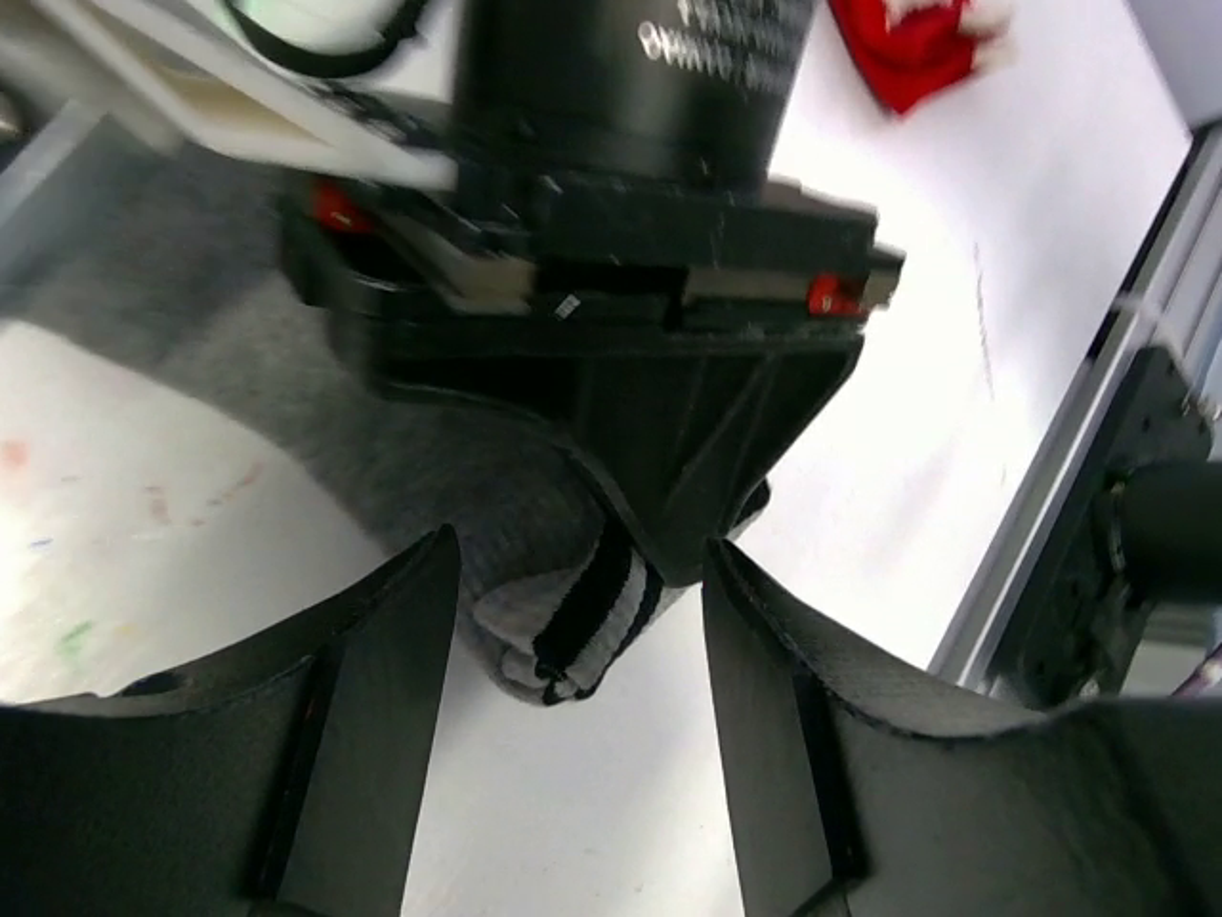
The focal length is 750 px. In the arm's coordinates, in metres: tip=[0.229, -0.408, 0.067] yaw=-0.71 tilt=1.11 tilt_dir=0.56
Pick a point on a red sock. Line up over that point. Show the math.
Red sock: at (930, 39)
Spot straight below the gripper: (482, 556)
Error right in the picture ~ 0.158 m
Error up in the picture ~ 0.194 m
Picture right, in the arm's axes = (cos(yaw), sin(yaw)) = (cos(-0.71), sin(-0.71)) = (0.758, -0.652)
Picture up, in the arm's axes = (-sin(yaw), cos(yaw)) = (0.652, 0.758)
Move = error right * picture right + error up * picture up = 0.158 * (0.758, -0.652) + 0.194 * (0.652, 0.758) = (0.246, 0.044) m
Goal = tip + move = (0.229, -0.408) + (0.246, 0.044) = (0.475, -0.364) m
Length of the move = sqrt(0.246**2 + 0.044**2) = 0.250 m
Already lined up (within 0.02 m)? 0.250 >= 0.02, so no
